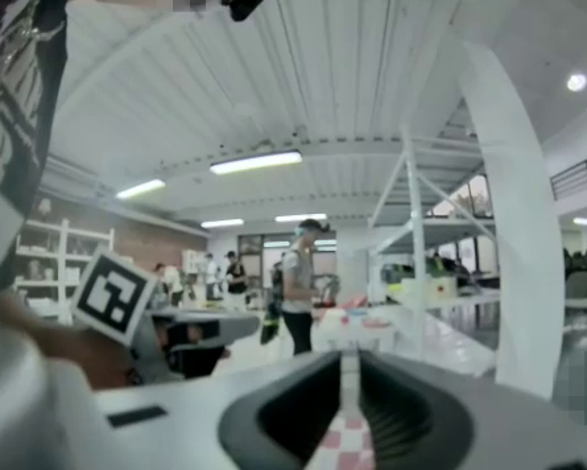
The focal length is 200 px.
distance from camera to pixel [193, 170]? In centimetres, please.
Depth: 305.2 centimetres.

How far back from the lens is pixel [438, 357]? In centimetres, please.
I'd say 86.6 centimetres.

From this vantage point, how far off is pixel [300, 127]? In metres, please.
About 2.320 metres.

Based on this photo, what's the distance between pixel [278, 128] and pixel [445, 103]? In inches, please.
Close to 72.1 inches.

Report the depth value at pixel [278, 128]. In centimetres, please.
I'd say 236.5 centimetres.

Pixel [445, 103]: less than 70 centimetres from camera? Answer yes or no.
no

